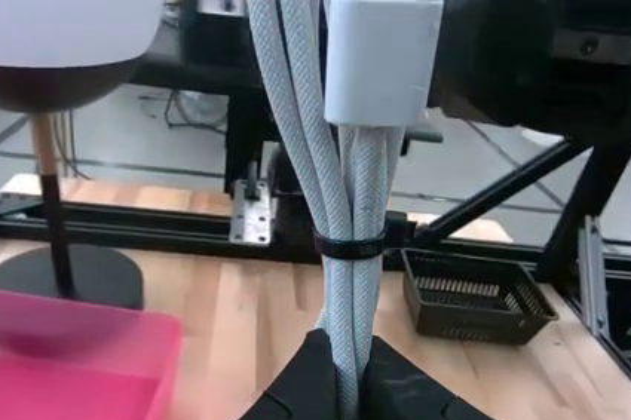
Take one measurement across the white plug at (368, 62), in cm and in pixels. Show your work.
Actual size ~ 1.8 cm
Opposite edges: (326, 62), (433, 64)
Size in pixels = sqrt((433 - 326)**2 + (64 - 62)**2) = 107 px
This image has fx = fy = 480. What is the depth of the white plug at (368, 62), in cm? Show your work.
Depth = focal length * actual size / size in pixels = 480 * 1.8 / 107 = 8.1 cm
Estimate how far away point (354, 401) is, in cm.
9.0
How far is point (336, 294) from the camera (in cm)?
9.0
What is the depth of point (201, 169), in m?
2.829
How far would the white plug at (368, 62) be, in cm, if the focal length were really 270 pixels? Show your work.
Depth = focal length * actual size / size in pixels = 270 * 1.8 / 107 = 4.5 cm
